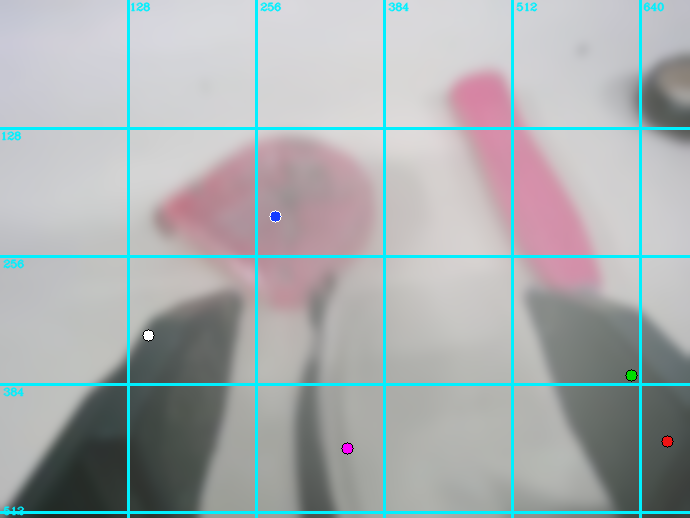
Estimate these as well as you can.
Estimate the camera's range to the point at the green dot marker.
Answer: about 6.6cm
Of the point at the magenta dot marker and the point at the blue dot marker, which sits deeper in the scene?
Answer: the point at the blue dot marker
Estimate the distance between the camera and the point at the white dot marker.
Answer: about 6.9cm
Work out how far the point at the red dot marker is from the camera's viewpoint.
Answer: about 5.9cm
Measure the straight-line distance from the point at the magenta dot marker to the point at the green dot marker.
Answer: about 6.4cm
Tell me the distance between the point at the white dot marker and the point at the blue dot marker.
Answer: about 6.6cm
